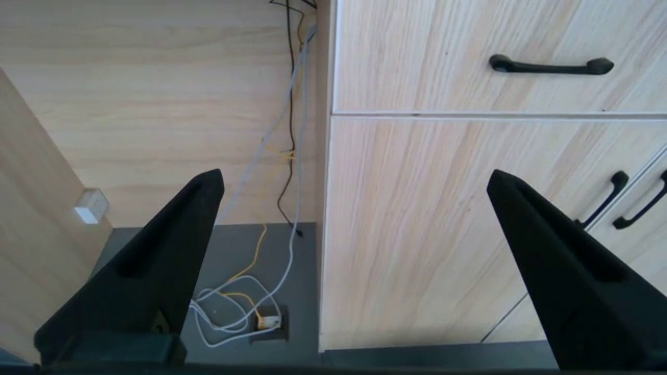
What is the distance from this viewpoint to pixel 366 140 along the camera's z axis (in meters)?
0.40

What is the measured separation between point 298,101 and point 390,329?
594 mm

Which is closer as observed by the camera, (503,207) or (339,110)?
(503,207)

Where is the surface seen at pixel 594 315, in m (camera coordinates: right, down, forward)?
(0.058, 0.024, 0.080)

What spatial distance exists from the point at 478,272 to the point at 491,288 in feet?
0.22

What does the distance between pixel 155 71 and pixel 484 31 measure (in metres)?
0.81

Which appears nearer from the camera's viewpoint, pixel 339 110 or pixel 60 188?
pixel 339 110

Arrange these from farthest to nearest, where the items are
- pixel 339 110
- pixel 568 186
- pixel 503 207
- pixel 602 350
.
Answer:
pixel 568 186
pixel 339 110
pixel 503 207
pixel 602 350

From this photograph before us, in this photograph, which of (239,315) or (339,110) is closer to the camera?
(339,110)

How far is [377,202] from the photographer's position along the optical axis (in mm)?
479

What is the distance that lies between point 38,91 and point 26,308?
21.94 inches

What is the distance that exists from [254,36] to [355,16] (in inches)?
23.06

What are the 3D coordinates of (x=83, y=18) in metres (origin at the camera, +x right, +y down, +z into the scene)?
(-0.535, -0.413, 0.779)

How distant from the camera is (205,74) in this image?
874mm

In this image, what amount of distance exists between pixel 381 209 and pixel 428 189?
7.0 centimetres

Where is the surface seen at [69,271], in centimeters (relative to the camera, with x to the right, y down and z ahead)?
(-77.5, 18.9, 108.0)

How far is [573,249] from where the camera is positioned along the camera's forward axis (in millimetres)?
97

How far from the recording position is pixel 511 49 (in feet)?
1.07

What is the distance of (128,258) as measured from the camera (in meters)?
0.09

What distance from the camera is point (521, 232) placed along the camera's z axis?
4.38 inches

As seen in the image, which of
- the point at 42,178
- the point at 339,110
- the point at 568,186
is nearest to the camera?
the point at 339,110

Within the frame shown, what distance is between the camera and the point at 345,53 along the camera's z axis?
325 millimetres

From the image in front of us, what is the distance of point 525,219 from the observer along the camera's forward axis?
0.357 ft
